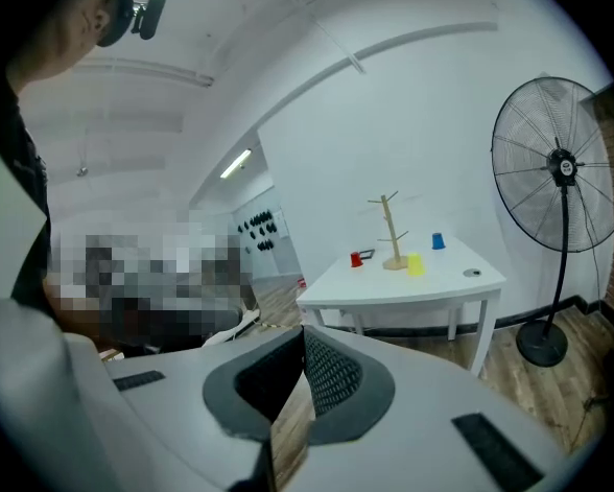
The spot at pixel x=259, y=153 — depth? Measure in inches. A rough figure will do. About 125 in from the camera.
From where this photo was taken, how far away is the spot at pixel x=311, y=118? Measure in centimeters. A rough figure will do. The camera is 103 cm from the spot at pixel x=311, y=118.
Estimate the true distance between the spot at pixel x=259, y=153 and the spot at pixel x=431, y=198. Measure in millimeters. About 3492 mm.
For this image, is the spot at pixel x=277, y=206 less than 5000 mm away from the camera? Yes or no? Yes
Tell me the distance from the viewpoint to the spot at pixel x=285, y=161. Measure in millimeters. 1253 mm, roughly.
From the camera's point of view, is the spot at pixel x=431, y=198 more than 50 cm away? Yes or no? Yes
